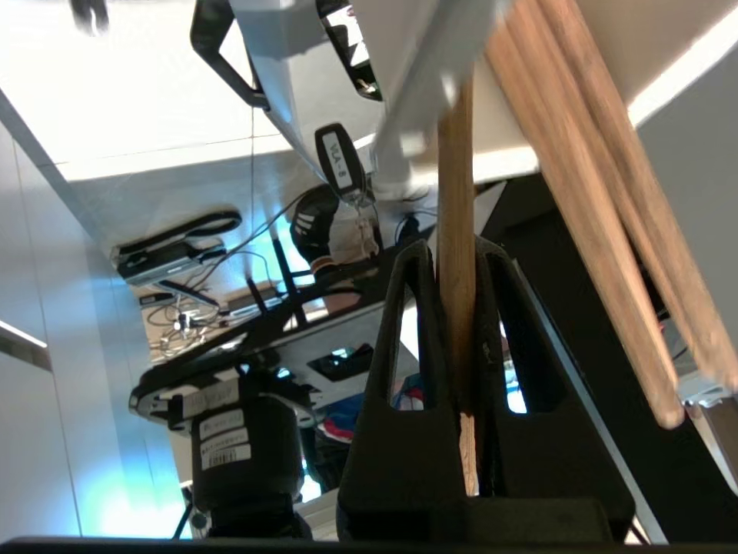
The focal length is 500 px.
Query: From the camera, how far is the spot at <186, 68>? Answer in a sentence.
Result: In this image, the depth of the spot at <186, 68> is roughly 83.1 centimetres.
Query: Give the depth of the spot at <215, 438> relative to the camera. Answer in a sentence.
Result: As far as I can tell, the spot at <215, 438> is 37.8 centimetres from the camera.
Query: From the camera's viewpoint, is the spot at <111, 179> closer in than the spot at <337, 85>? Yes or no?
Result: No
Query: What is the depth value of the spot at <181, 120>? Answer in a sentence.
Result: In this image, the depth of the spot at <181, 120> is roughly 93.1 centimetres.
Query: I'd like to know the distance between the spot at <576, 276> and the spot at <186, 68>. Answer in a sentence.
Result: The vector from the spot at <576, 276> to the spot at <186, 68> has a length of 75.5 centimetres.
